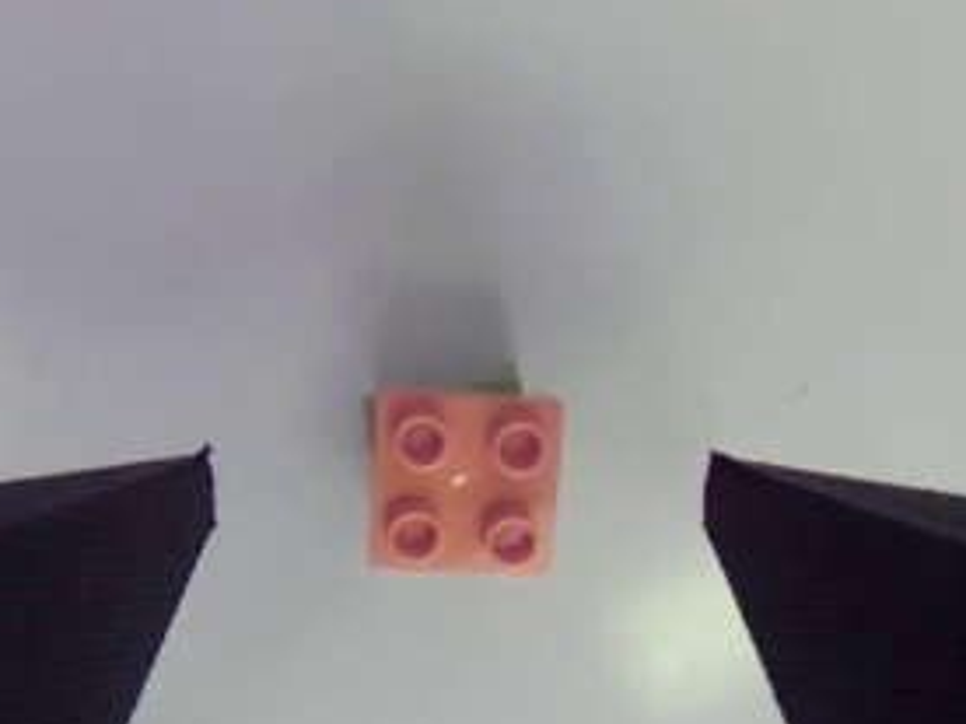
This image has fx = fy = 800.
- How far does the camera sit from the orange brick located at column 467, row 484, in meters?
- Estimated at 0.134 m.
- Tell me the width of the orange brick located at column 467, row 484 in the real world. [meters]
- 0.031 m or so.
